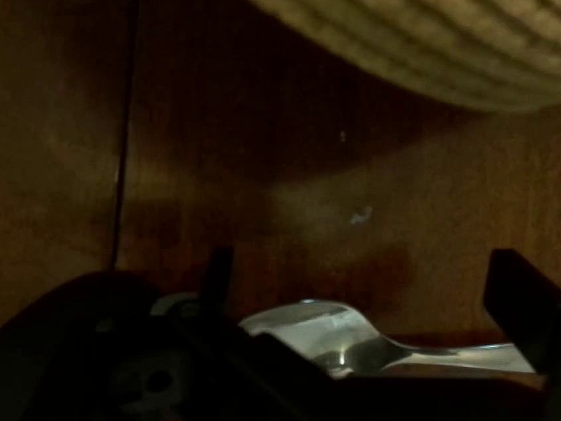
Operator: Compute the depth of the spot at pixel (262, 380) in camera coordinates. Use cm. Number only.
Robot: 8
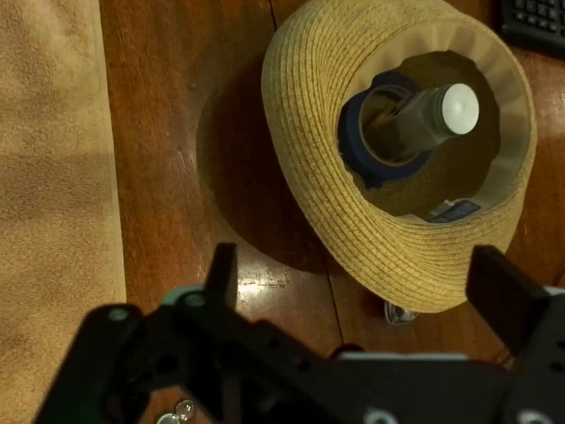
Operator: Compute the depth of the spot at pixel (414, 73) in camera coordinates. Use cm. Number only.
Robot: 44
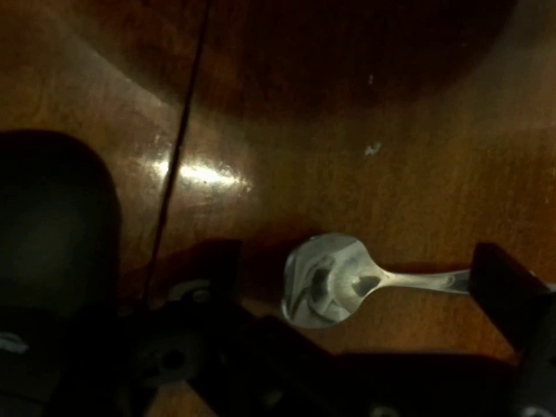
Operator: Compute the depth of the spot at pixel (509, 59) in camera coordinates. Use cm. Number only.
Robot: 25
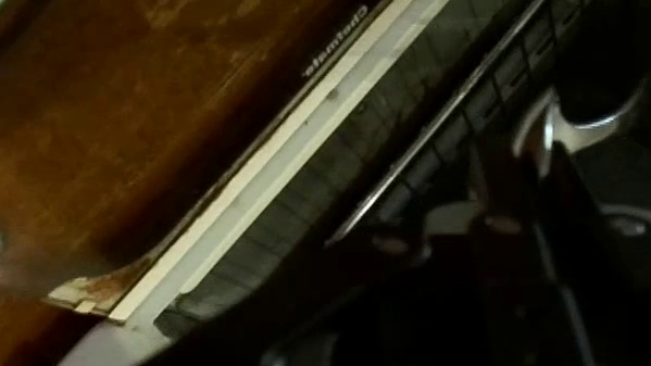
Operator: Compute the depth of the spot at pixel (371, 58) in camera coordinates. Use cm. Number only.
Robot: 34
